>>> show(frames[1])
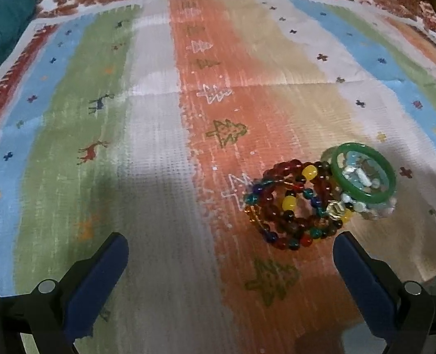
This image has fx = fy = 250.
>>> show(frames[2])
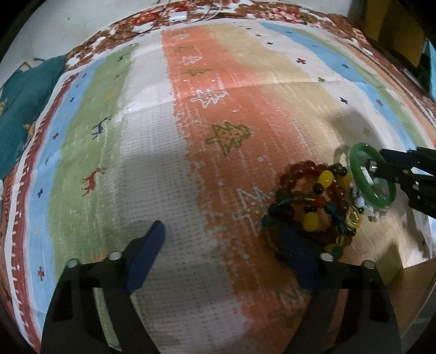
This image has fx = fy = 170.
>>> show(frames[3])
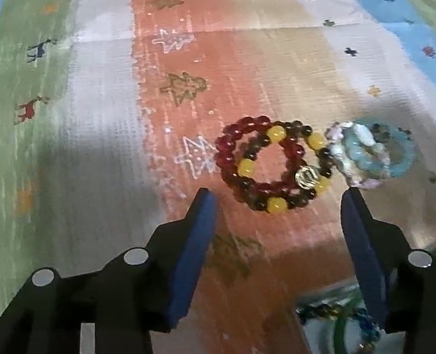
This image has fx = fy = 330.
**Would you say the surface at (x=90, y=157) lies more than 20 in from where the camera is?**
No.

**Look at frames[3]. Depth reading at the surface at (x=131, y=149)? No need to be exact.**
10 in.

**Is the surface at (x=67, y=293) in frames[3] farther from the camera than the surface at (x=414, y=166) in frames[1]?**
No.

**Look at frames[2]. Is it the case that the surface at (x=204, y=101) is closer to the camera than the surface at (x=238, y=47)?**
Yes.

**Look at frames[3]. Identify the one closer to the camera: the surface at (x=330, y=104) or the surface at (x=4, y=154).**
The surface at (x=4, y=154).

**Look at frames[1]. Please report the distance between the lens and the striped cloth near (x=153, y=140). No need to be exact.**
10 in.

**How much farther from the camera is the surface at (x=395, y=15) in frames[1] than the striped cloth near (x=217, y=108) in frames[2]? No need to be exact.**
18 in.

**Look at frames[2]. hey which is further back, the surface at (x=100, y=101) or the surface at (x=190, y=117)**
The surface at (x=100, y=101).

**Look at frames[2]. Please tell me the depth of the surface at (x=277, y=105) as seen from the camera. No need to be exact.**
7 in.

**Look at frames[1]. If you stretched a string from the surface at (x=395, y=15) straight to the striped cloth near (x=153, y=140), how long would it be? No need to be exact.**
39 in.

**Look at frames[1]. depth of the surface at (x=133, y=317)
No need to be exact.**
6 in.

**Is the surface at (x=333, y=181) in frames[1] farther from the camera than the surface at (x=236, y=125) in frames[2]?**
Yes.

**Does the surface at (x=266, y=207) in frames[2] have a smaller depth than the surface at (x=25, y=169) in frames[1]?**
Yes.

